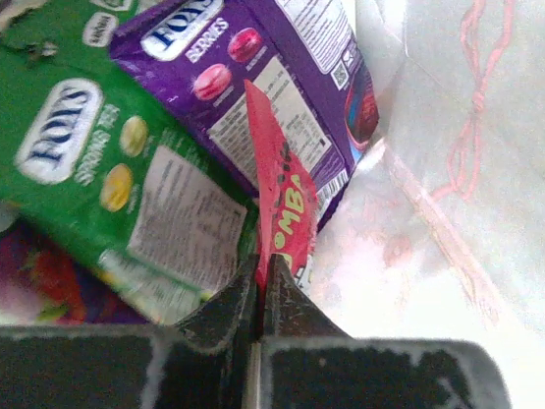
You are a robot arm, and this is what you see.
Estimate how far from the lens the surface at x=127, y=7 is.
roughly 0.168 m
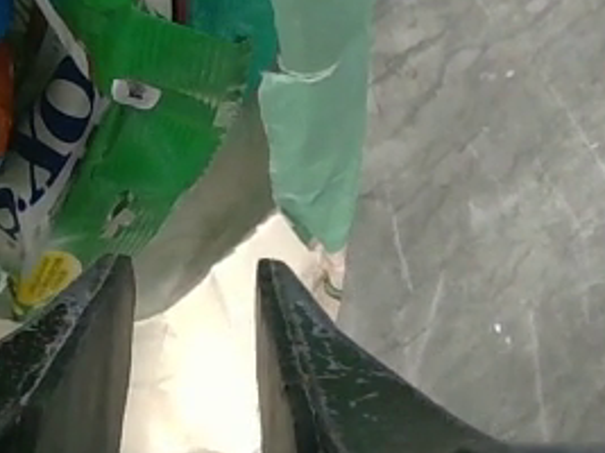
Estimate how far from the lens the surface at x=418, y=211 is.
roughly 0.362 m
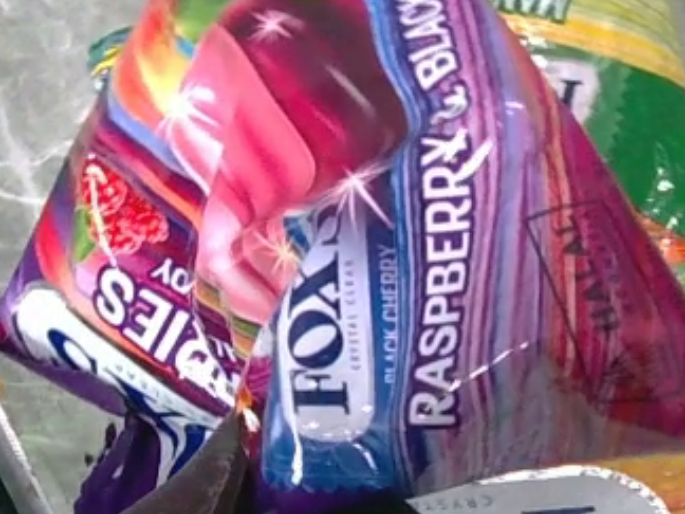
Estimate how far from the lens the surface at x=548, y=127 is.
roughly 0.105 m
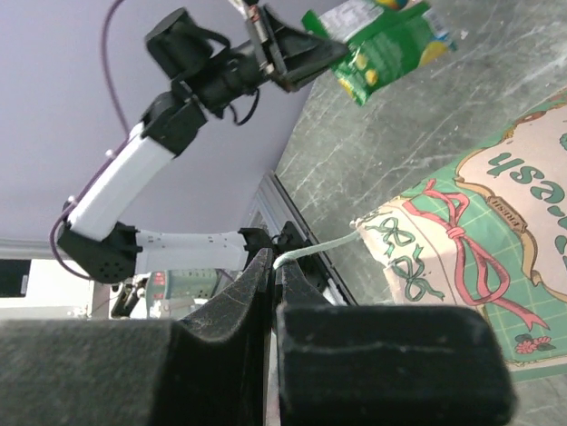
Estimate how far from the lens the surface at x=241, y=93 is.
roughly 0.485 m
